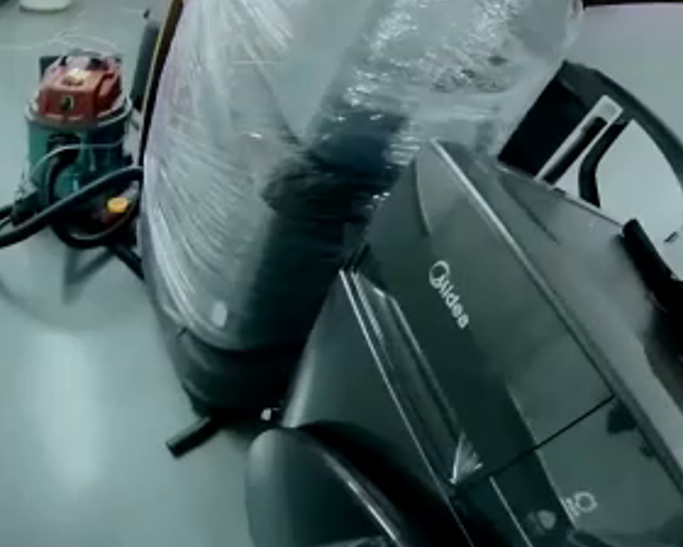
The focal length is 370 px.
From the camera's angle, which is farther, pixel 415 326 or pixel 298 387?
pixel 298 387

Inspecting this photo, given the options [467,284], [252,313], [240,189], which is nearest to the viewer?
[467,284]

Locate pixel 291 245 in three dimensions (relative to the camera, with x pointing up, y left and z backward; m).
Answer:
(0.047, 0.084, -0.655)

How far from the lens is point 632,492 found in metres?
0.104

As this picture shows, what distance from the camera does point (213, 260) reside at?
68.0 centimetres

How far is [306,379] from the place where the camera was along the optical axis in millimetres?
382

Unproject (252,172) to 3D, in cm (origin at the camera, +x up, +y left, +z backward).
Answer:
(15.1, 13.4, -58.2)

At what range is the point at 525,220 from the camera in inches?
8.28

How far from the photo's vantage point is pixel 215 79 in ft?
1.930

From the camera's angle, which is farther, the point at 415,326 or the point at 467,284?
the point at 415,326

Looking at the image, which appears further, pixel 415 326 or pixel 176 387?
pixel 176 387

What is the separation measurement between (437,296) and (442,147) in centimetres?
10.3

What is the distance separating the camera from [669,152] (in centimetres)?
71.4

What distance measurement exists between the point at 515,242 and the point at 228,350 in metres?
0.721

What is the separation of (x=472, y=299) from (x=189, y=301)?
0.687m

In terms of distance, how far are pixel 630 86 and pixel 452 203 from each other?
1.585m

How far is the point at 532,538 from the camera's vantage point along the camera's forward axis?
14.2 cm

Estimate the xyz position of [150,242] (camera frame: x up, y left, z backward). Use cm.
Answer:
(8.5, 46.7, -93.3)

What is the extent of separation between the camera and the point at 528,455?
154 mm

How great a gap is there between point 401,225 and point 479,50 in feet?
1.297

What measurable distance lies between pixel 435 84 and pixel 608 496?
0.548 m

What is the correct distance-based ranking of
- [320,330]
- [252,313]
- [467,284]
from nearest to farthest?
[467,284]
[320,330]
[252,313]

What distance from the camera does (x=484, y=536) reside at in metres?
0.170
